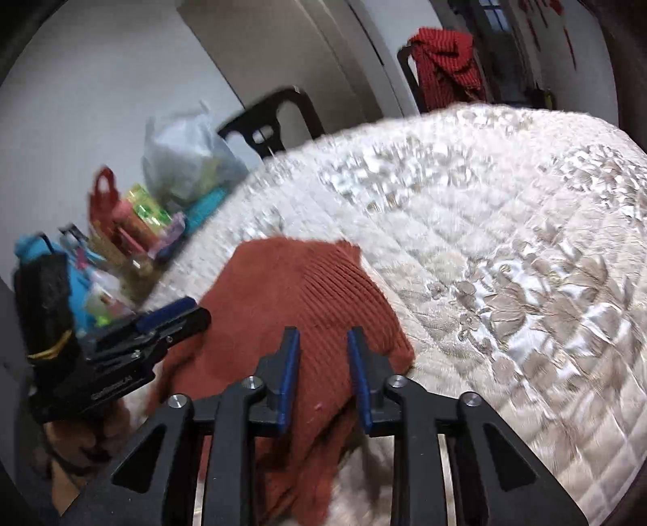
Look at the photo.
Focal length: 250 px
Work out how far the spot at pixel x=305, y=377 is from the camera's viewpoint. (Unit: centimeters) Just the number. 12
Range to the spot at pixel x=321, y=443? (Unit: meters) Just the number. 0.11
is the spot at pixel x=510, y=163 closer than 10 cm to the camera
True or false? False
